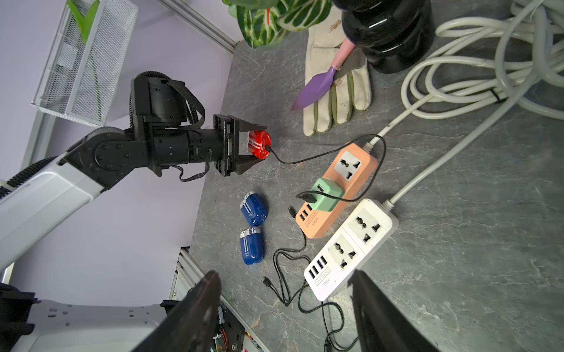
Operator: Kindly provide the distance between the point at (x=191, y=334) and the mint-green cube adapter at (x=331, y=187). [m] Answer in a sentence.
Robot: It's about 0.222 metres.
Operator: Camera-wise, the point at (x=350, y=107) or the mint-green cube adapter at (x=331, y=187), which is closer? Answer in a sentence.
Robot: It's the mint-green cube adapter at (x=331, y=187).
Operator: Between the point at (x=325, y=240) and the point at (x=367, y=32), which is at greater depth? Answer in a sentence.
Robot: The point at (x=325, y=240) is farther.
